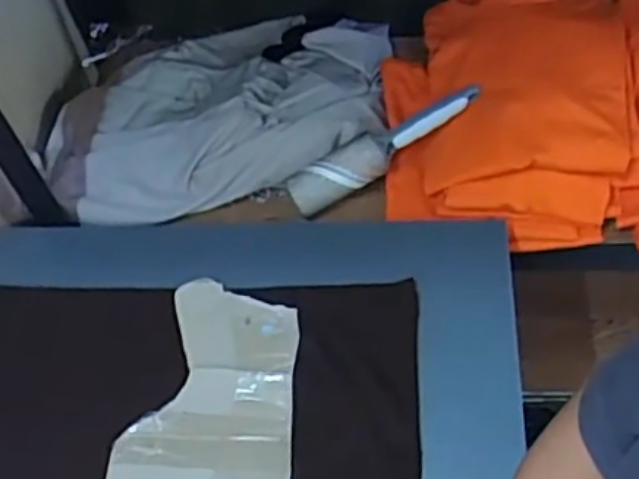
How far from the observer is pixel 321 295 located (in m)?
0.753

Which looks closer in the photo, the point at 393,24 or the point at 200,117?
the point at 200,117

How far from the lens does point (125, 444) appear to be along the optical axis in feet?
2.258

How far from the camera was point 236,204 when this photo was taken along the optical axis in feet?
2.924

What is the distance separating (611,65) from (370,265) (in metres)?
0.317

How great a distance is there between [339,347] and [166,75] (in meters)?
0.449

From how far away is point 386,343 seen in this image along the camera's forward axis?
0.712m

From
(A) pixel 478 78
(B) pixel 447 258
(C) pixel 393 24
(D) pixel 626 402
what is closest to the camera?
(D) pixel 626 402

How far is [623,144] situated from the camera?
2.571 feet

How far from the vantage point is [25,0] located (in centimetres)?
95.5

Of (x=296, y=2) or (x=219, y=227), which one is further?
(x=296, y=2)

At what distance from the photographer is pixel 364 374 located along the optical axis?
27.42 inches

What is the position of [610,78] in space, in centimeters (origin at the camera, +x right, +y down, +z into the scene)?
(28.7, -15.9, 80.7)

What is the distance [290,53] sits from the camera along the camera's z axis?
3.237 feet

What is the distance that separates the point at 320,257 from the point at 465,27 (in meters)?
0.323

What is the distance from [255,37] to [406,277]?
454 millimetres

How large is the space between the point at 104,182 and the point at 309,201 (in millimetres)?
224

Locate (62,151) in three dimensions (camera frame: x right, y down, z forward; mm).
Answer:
(-283, -96, 932)

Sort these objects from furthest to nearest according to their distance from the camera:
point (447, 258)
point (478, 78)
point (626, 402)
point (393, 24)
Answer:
point (393, 24) > point (478, 78) > point (447, 258) > point (626, 402)

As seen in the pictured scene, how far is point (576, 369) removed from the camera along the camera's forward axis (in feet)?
3.985

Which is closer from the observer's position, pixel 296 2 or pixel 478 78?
pixel 478 78

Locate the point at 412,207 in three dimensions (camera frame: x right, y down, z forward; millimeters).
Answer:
(97, -33, 851)

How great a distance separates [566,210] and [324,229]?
0.243 meters
